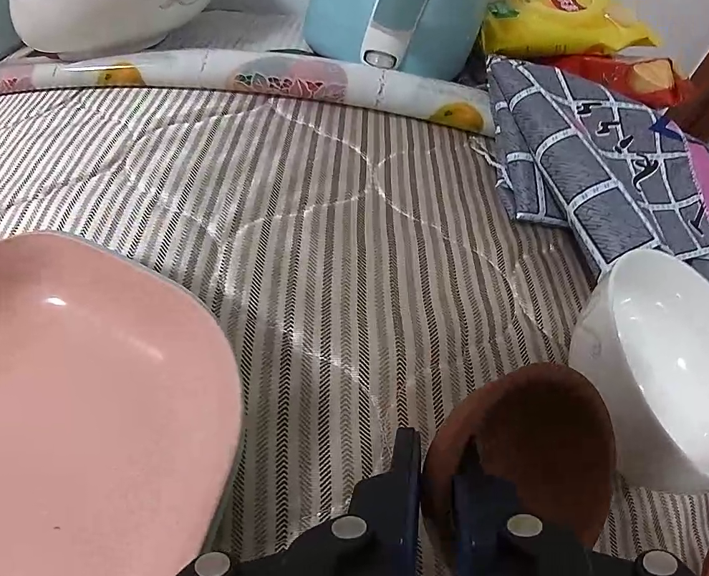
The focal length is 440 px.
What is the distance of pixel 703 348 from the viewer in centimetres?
18.0

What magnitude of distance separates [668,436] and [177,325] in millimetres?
171

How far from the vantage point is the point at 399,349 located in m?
0.186

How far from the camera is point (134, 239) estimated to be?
193 millimetres

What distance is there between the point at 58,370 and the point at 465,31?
34.2 cm

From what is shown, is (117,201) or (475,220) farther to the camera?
(475,220)

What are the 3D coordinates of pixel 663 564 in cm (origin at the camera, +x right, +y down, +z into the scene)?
(5.0, 4.6, 4.9)

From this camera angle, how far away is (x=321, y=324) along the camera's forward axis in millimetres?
186

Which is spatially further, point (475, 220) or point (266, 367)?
point (475, 220)

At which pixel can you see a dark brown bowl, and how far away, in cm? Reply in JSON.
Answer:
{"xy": [533, 448], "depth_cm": 12.1}

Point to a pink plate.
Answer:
(46, 438)

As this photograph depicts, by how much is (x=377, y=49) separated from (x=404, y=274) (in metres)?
0.184

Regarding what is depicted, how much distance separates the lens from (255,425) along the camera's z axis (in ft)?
0.508

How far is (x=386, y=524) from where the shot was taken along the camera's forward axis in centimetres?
7.5

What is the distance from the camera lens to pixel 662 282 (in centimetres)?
18.6

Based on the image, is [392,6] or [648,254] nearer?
[648,254]

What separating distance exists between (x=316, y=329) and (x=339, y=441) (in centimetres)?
4.9

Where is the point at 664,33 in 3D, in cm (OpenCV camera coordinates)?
(36.5, -34.0, 38.4)

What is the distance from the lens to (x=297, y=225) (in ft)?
0.716
